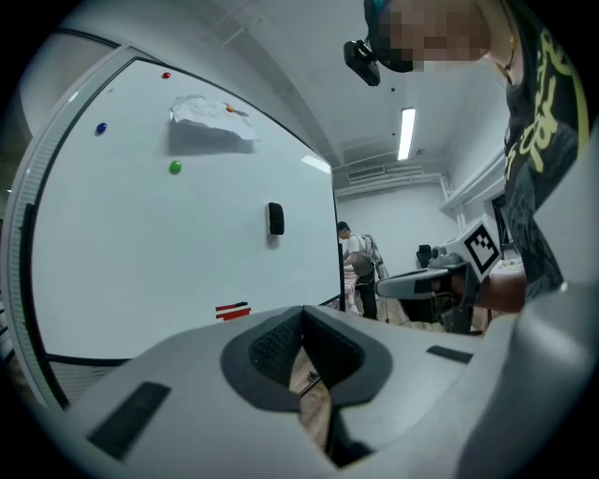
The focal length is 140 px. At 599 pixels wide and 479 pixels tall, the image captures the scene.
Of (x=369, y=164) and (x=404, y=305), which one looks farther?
(x=369, y=164)

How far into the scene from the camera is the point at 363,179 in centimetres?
365.6

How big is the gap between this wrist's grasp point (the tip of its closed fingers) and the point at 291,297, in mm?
433

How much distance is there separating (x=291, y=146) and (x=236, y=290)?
2.282 ft

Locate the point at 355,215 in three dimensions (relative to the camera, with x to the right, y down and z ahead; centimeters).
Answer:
(169.4, -69.9, 405.3)

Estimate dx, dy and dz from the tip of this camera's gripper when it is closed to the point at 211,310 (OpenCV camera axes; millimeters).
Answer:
(-228, 128, 191)

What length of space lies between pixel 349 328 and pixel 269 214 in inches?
17.31

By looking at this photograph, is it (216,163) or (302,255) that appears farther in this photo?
(302,255)

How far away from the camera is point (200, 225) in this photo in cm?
31.5

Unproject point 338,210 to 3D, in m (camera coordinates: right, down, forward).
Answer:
(1.248, -0.885, 4.336)

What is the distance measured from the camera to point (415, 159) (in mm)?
2865

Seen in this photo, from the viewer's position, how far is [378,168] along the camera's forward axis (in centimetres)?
328.1

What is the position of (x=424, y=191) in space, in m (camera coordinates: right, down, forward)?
(3.608, -1.368, 3.148)

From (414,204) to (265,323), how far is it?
4682 mm

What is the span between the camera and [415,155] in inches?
109.00

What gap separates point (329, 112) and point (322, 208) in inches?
102.55

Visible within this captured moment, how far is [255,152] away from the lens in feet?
1.544

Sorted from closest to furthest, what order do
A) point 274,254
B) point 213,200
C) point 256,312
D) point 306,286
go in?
point 213,200, point 256,312, point 274,254, point 306,286

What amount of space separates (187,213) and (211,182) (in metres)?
0.114

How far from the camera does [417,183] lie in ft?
10.690

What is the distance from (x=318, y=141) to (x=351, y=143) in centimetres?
78.4

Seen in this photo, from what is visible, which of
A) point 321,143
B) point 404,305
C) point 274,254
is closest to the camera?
point 404,305

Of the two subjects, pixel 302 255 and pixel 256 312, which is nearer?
pixel 256 312

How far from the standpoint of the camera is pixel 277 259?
1.600 feet

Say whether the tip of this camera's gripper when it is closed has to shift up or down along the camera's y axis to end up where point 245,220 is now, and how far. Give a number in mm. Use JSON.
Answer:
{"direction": "up", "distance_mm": 110}

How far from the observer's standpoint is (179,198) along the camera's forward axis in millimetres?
278

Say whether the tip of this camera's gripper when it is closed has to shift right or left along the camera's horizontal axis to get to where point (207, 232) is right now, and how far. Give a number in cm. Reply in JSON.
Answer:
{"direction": "left", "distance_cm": 24.4}
